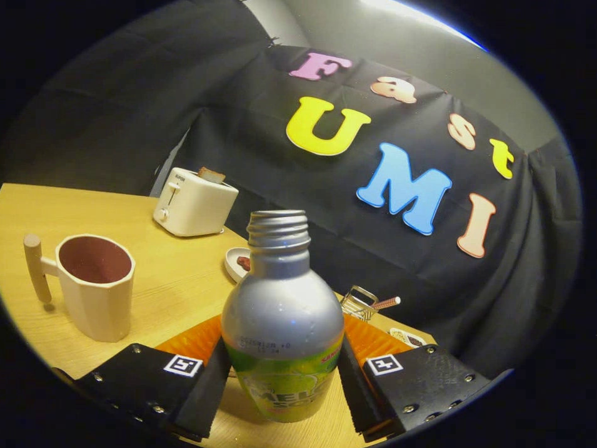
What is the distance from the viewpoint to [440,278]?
0.59 meters

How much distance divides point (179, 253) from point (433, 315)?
33.92 inches

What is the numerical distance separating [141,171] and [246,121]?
574mm

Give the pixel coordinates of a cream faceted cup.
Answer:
(94,290)

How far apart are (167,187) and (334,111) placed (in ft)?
2.24

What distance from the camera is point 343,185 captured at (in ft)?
2.22

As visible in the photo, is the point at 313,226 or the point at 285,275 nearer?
the point at 285,275

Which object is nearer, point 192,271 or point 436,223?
point 192,271

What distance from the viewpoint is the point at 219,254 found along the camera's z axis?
41.2 cm

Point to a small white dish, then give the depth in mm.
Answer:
[237,261], 388 mm

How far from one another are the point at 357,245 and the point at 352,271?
10.3cm

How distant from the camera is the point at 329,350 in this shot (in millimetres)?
80

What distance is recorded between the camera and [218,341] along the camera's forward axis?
89mm

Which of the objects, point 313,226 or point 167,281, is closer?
point 167,281

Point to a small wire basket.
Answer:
(358,302)

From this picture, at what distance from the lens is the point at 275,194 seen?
0.72 meters

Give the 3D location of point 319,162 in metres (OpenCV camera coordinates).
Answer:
(0.076, -0.250, 0.694)

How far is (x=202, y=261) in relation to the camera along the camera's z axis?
0.35 meters

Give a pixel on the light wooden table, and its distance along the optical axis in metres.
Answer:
(169, 274), 0.259 metres

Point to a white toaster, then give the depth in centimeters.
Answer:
(193, 202), 40.9 centimeters

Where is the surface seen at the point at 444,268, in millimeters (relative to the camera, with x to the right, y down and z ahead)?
(539, 176, 591)

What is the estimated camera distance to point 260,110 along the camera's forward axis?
748 mm
